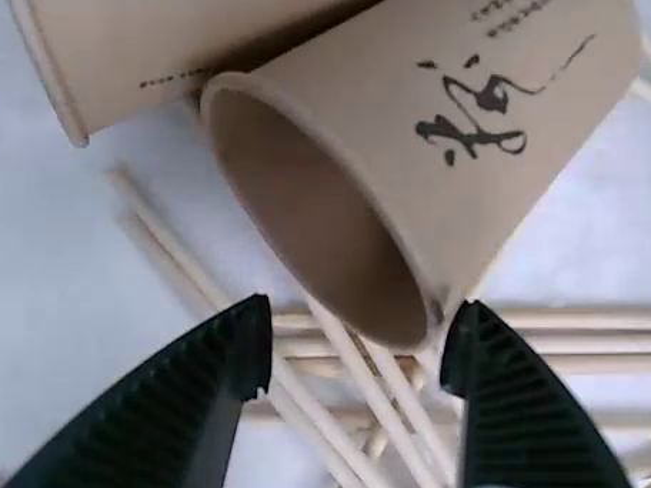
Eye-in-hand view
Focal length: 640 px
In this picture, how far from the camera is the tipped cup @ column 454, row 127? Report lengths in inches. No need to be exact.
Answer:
5 in.
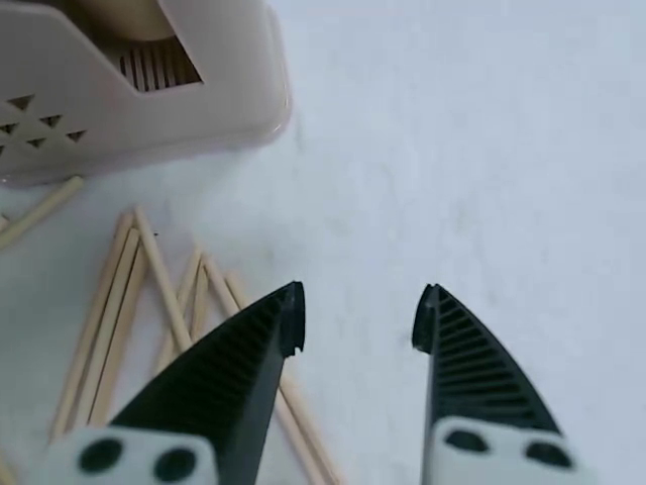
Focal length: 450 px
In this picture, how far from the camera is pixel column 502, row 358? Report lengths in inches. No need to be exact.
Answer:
4 in.
